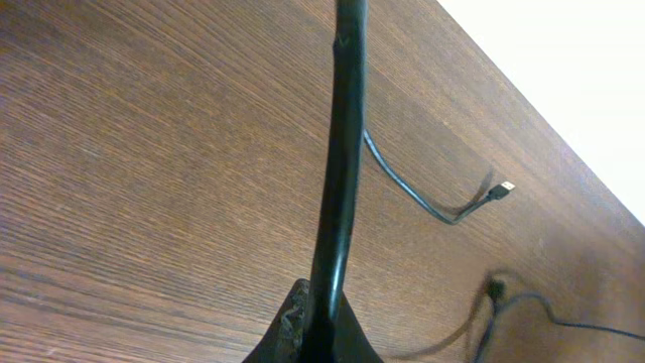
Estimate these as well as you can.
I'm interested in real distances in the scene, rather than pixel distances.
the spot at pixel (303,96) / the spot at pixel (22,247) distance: 204 mm
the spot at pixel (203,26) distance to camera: 235 mm
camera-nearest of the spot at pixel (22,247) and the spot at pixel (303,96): the spot at pixel (22,247)
